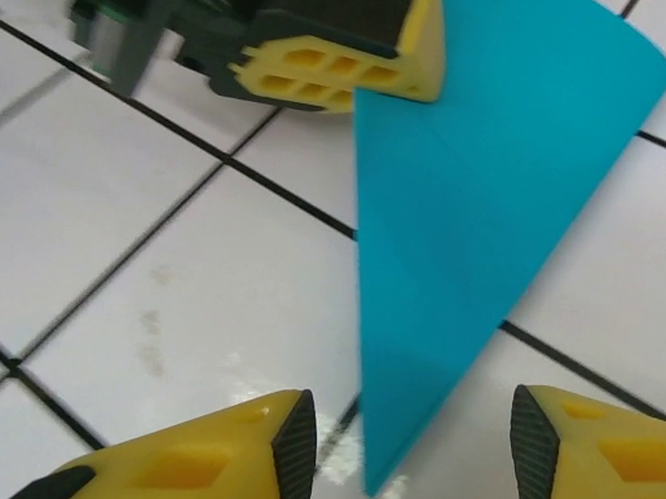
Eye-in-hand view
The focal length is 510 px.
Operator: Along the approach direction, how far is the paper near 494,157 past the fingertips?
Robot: Roughly 10.1 cm ahead of the tips.
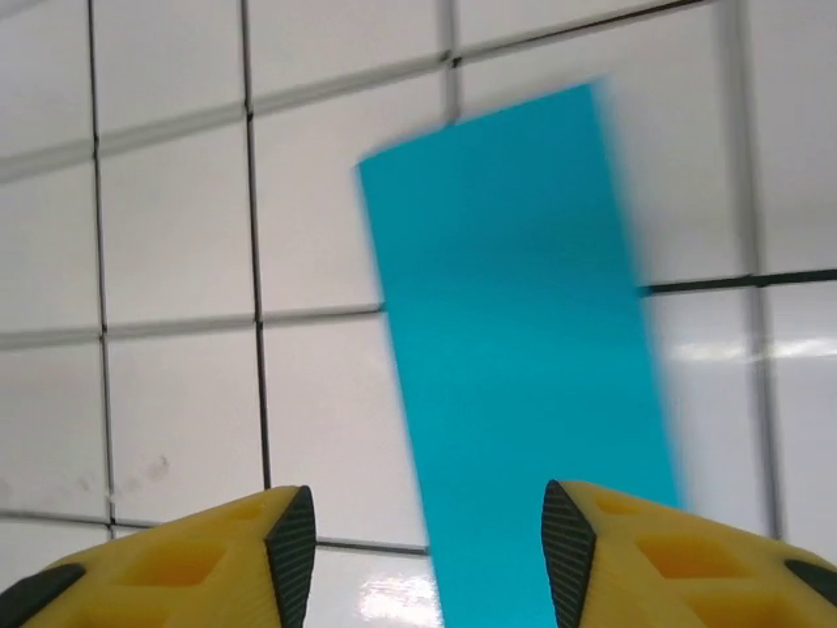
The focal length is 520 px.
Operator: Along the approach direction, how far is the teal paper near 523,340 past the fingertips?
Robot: Roughly 10.6 cm ahead of the tips.
